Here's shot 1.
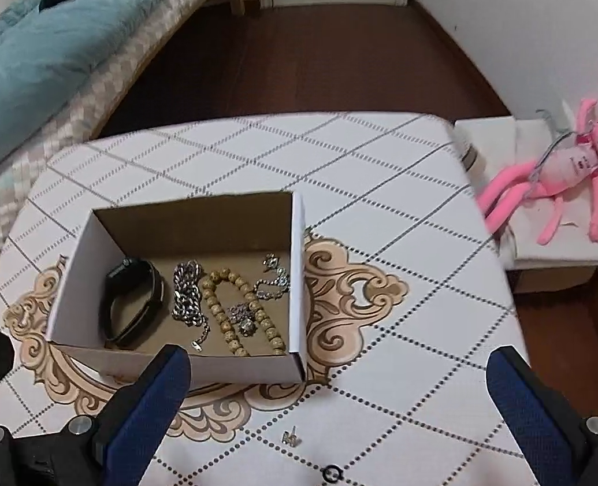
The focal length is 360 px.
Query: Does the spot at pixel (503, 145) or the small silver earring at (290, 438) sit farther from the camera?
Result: spot at pixel (503, 145)
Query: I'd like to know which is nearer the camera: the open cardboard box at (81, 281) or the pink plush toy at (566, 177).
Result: open cardboard box
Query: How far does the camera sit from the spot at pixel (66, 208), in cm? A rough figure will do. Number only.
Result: 37
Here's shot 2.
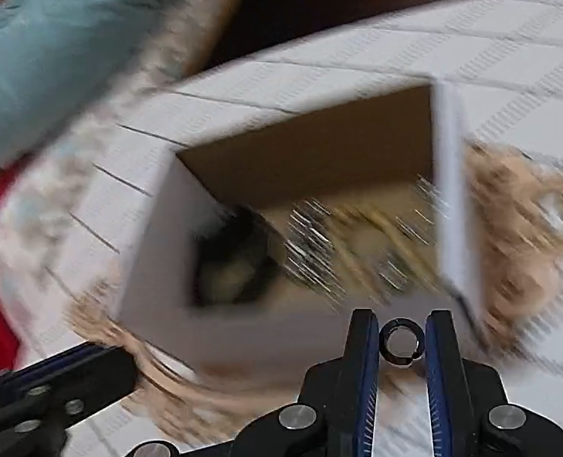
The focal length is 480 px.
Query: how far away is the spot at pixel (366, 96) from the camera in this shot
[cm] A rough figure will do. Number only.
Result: 24
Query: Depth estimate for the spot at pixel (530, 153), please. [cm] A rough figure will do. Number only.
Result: 25
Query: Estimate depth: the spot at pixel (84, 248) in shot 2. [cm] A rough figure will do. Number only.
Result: 42
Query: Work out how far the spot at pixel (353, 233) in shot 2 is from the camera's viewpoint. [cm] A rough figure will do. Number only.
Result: 28
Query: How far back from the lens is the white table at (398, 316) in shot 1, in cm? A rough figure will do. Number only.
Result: 26
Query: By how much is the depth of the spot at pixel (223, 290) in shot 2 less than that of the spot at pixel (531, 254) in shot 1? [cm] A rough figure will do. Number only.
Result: 25
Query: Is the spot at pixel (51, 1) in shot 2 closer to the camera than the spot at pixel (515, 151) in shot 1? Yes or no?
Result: Yes.
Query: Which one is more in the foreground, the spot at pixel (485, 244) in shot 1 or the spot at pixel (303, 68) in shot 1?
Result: spot at pixel (485, 244) in shot 1
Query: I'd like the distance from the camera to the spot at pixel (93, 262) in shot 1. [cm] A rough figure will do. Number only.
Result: 26
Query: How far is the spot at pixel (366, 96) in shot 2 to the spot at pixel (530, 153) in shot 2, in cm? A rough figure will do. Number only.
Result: 10
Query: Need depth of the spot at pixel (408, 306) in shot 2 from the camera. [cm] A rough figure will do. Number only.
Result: 17
